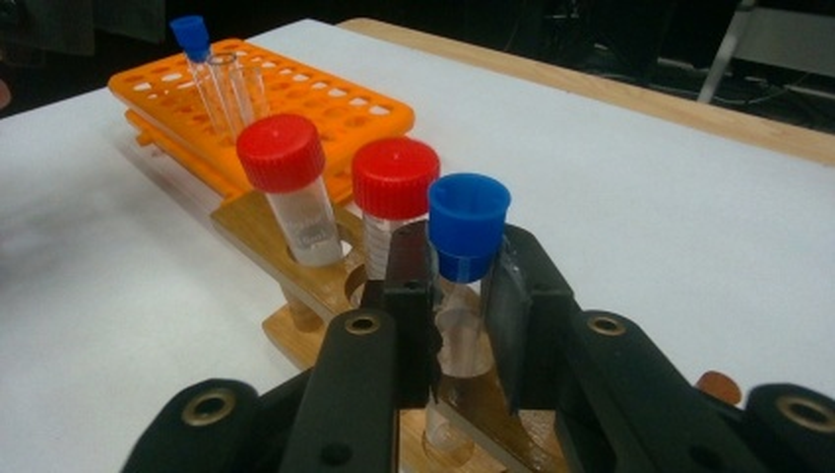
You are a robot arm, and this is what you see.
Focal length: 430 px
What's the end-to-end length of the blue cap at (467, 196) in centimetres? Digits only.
2.0

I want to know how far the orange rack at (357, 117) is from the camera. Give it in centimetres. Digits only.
29.0

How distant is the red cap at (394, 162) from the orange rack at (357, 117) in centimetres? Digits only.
20.7

